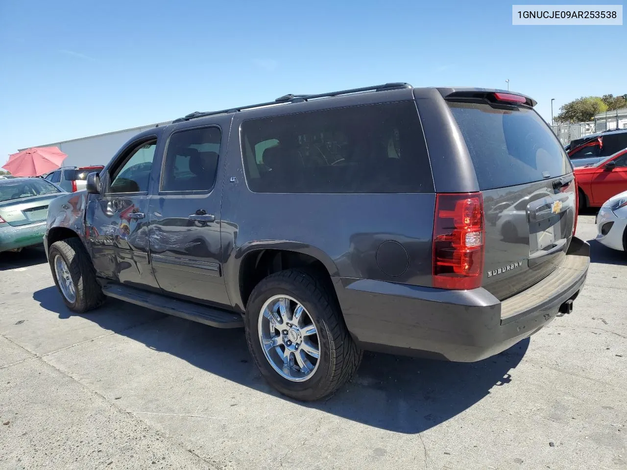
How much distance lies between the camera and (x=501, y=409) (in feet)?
9.76

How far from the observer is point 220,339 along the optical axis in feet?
14.5

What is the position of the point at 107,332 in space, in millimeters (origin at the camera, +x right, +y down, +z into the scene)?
(-2063, 971, 4766)

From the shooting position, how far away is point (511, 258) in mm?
2730

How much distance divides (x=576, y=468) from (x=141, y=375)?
2.98 m

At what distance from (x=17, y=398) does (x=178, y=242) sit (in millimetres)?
1606

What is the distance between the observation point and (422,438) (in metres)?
2.72

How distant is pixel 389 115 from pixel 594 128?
88.7 feet

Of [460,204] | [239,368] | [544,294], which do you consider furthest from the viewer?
[239,368]

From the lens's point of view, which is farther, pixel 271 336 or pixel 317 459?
pixel 271 336

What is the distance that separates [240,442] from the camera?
2791 mm

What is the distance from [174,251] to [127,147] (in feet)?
4.35

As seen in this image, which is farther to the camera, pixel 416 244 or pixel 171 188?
pixel 171 188

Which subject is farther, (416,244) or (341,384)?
(341,384)

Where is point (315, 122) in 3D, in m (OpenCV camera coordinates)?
(0.01, -0.73, 3.09)

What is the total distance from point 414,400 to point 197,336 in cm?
225

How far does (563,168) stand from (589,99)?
5748 cm

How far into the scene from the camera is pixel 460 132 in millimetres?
2594

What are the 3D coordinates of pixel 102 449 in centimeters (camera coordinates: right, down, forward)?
(-124, 126, 280)

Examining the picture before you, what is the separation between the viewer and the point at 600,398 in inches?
118

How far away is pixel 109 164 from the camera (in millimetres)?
4672

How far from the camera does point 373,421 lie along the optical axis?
2924mm

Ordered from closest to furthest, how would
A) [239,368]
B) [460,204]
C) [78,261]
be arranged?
1. [460,204]
2. [239,368]
3. [78,261]
